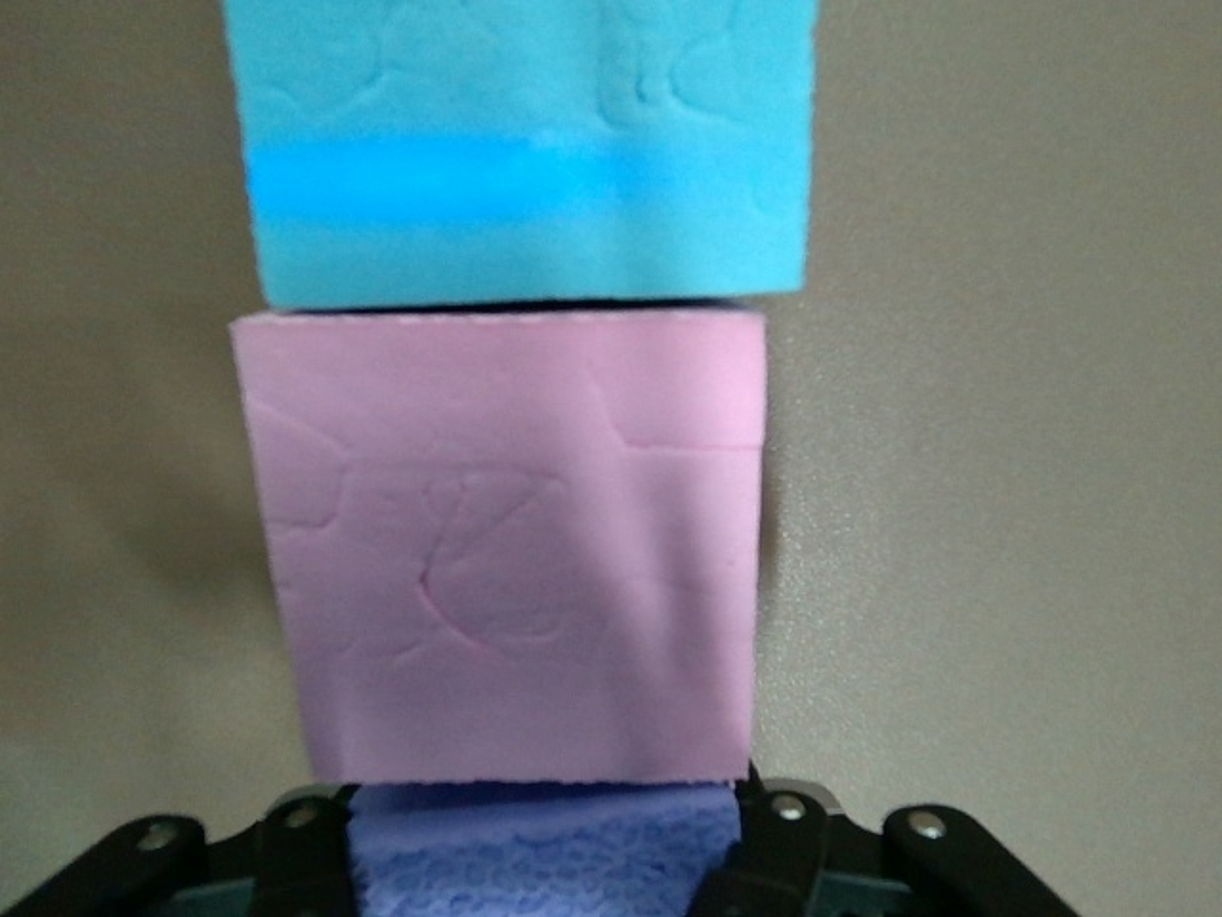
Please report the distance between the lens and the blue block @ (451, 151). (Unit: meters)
About 0.078 m
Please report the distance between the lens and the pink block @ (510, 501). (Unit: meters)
About 0.090 m
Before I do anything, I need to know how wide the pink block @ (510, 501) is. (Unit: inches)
About 2.4 in
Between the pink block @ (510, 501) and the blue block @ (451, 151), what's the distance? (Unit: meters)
About 0.040 m
